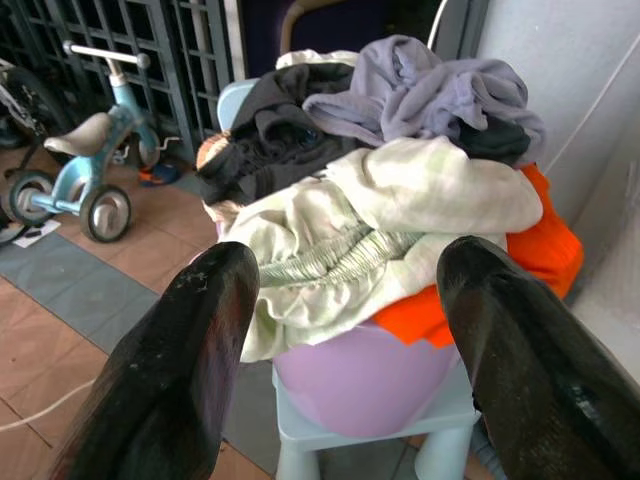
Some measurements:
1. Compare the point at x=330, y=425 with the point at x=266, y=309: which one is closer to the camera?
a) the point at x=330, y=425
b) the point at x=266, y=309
b
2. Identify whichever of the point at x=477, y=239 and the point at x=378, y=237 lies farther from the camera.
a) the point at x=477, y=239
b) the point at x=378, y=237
b
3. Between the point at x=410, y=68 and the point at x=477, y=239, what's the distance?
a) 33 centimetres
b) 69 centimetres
a
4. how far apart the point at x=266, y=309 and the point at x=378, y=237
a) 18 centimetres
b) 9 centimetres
b
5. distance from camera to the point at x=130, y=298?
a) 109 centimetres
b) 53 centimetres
a
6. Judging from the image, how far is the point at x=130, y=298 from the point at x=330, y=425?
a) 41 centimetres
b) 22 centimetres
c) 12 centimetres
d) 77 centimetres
d
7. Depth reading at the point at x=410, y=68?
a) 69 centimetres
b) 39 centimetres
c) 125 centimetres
b
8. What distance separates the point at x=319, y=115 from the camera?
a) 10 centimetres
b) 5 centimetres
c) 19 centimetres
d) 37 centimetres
d
